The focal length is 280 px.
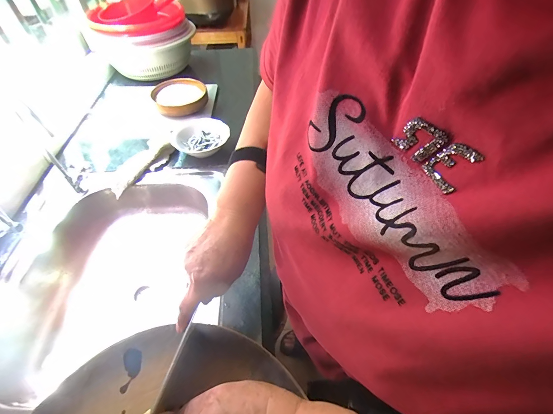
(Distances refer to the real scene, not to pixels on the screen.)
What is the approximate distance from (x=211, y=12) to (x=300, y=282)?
1684 millimetres

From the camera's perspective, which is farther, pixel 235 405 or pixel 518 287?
pixel 235 405

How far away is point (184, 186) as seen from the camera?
652 mm

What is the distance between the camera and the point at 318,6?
0.667 feet

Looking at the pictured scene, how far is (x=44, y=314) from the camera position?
558 mm

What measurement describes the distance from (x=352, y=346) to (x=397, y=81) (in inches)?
6.99

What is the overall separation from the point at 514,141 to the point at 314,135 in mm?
119

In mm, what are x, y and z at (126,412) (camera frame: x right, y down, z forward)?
(-174, 239, 328)

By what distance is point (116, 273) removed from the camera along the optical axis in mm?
610

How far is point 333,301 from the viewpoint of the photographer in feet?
0.720

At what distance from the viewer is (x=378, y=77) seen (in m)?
0.160

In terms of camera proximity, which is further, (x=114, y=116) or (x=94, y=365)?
(x=114, y=116)

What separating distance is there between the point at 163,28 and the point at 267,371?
3.246ft

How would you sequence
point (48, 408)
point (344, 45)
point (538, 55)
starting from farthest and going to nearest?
point (48, 408) → point (344, 45) → point (538, 55)

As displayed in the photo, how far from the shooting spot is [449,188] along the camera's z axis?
0.143 metres

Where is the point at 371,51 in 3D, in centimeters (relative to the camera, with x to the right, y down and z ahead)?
(5.3, -8.7, 15.7)

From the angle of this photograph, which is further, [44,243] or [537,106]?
[44,243]

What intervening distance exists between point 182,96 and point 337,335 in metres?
0.826

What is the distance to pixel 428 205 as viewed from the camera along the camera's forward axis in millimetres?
147

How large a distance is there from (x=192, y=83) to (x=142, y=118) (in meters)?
0.336

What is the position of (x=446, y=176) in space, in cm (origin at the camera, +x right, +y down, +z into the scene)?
(8.7, -1.6, 14.4)

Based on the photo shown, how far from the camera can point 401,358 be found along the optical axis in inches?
6.70

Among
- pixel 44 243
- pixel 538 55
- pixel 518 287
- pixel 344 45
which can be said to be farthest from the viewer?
pixel 44 243
